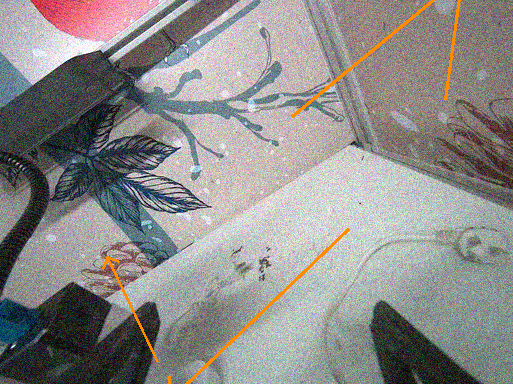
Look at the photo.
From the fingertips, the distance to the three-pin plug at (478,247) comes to 0.221 m.
